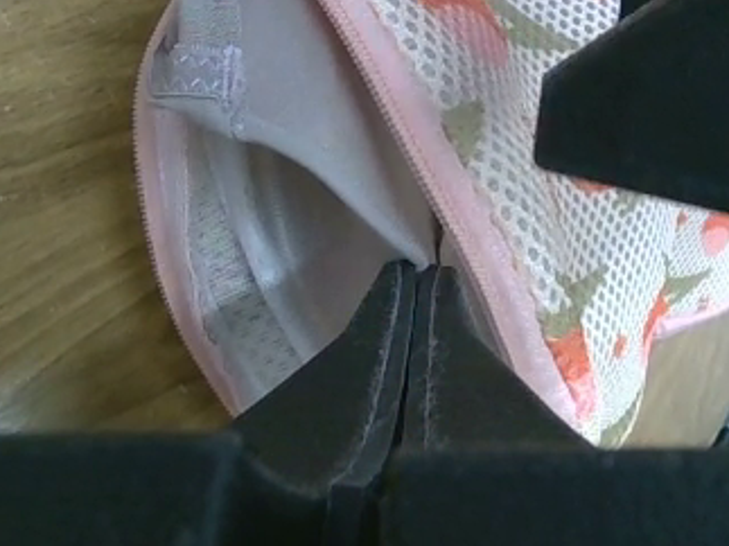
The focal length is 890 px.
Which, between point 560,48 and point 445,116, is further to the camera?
point 560,48

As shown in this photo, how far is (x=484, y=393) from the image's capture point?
0.300ft

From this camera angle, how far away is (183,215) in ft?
0.479

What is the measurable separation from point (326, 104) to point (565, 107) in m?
0.045

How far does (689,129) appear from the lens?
3.72 inches

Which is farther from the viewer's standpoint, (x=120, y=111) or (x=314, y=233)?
(x=120, y=111)

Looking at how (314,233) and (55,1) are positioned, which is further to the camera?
(55,1)

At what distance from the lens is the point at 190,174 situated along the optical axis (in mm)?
144

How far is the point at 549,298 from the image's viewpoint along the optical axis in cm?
14.4

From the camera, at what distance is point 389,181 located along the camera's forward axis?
136 millimetres

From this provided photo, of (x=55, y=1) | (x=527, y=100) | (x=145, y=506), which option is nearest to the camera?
(x=145, y=506)

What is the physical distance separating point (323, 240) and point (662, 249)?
0.091 meters

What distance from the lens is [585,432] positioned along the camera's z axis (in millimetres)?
158

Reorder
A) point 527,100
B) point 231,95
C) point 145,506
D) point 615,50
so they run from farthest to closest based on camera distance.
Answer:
point 527,100 → point 231,95 → point 615,50 → point 145,506

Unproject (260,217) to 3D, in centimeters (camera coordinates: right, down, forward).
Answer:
(-1.7, -0.9, 14.7)

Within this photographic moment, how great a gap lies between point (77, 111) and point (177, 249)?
52 millimetres

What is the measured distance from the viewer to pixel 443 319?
0.385 feet

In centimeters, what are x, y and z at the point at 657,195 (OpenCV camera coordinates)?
(3.4, -0.9, 10.0)

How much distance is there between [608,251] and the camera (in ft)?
0.574

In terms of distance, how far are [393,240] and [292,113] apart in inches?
0.97

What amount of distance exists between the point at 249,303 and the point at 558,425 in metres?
0.079

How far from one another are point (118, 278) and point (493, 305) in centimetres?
8.6

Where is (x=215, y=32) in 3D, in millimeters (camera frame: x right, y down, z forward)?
(-22, -36, 134)
